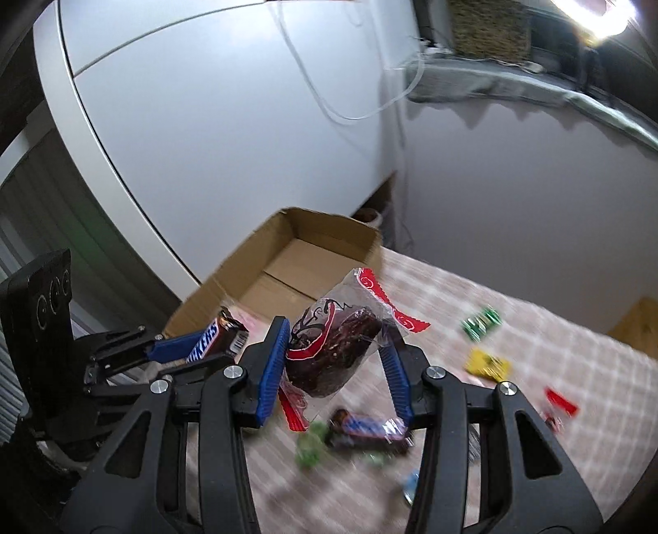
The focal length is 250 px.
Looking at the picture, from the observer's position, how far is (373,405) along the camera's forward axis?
0.213m

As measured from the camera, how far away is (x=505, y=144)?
1.462ft

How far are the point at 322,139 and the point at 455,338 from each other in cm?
41.6

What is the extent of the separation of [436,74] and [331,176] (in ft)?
1.181

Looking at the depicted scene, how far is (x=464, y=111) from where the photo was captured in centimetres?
46.1

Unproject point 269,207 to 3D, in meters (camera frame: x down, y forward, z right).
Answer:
(-0.092, 0.424, -0.106)

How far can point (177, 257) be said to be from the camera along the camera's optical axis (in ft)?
1.042

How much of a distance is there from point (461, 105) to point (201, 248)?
0.617 meters

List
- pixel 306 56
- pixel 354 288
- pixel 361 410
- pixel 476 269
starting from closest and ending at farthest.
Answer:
pixel 354 288 → pixel 361 410 → pixel 306 56 → pixel 476 269

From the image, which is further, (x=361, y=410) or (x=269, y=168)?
(x=269, y=168)

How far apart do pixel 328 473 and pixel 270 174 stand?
1.377 feet

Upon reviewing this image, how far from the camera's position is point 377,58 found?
47.7 cm

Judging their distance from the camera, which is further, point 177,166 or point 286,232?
point 286,232

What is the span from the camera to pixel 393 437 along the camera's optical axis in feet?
0.564

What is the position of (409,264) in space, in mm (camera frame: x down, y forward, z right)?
(5, 316, 101)

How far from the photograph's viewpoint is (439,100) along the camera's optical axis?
47.7cm

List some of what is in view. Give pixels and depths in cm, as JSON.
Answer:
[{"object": "yellow packet", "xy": [487, 363], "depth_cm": 20.1}, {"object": "box", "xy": [296, 271], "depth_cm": 34.9}, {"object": "bar", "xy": [214, 337], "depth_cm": 15.9}]

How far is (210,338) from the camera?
159 millimetres
